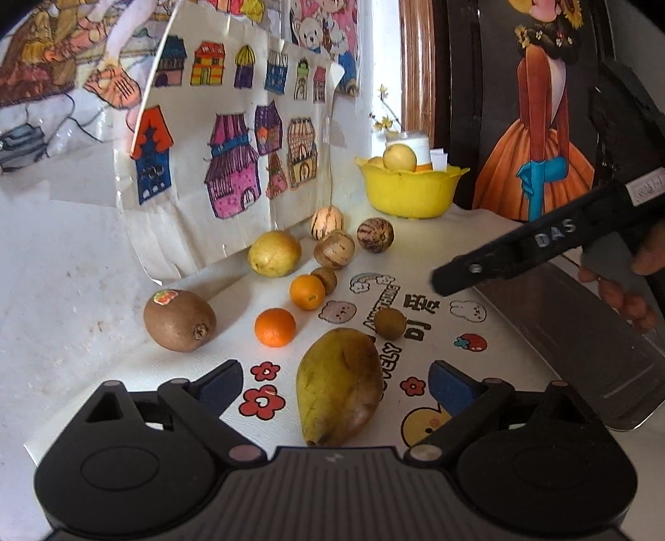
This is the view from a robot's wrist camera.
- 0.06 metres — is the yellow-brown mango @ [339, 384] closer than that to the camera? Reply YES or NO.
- NO
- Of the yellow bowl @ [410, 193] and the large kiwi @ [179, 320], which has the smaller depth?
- The large kiwi
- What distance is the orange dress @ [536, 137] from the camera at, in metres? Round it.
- 0.76 metres
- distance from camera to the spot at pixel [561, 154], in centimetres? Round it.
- 79 centimetres
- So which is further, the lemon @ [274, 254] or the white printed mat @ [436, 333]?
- The lemon
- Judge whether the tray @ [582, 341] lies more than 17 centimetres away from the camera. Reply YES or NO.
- YES
